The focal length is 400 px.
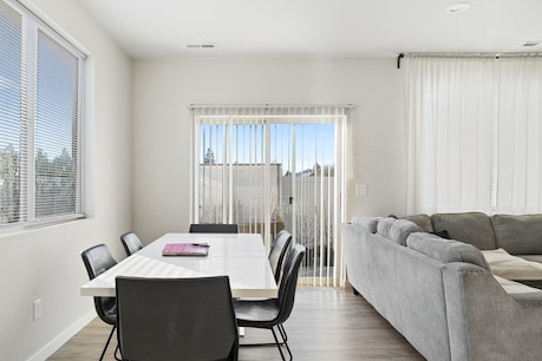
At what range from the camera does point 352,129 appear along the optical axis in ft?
15.5

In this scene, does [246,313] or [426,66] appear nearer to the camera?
[246,313]

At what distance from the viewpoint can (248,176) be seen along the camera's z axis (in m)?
4.66

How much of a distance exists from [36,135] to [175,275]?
1.62m

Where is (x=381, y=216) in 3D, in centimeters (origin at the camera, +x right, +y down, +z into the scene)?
(129, 43, 475)

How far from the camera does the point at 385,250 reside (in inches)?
120

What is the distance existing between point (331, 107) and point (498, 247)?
7.59 ft

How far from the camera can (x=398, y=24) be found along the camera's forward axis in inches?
149

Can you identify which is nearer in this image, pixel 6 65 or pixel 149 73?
pixel 6 65

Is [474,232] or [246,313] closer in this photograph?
[246,313]

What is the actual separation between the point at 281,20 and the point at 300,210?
6.90ft

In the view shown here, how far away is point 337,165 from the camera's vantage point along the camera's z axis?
15.6ft

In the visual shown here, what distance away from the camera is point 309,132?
4746 mm

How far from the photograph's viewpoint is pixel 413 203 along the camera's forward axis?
4.67m

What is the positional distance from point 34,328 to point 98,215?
1.25 metres

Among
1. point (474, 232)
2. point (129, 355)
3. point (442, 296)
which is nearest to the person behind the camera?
point (129, 355)

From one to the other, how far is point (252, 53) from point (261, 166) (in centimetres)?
128

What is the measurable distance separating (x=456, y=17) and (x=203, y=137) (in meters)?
2.77

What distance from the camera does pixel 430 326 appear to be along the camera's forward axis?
7.49ft

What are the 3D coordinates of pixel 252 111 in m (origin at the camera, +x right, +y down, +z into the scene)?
(-0.23, -0.80, 4.67)

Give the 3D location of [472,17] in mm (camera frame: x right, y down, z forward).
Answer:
(1752, -1424, 3668)

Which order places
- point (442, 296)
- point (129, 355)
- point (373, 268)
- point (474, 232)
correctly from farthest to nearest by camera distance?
1. point (474, 232)
2. point (373, 268)
3. point (442, 296)
4. point (129, 355)

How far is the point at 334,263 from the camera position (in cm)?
469
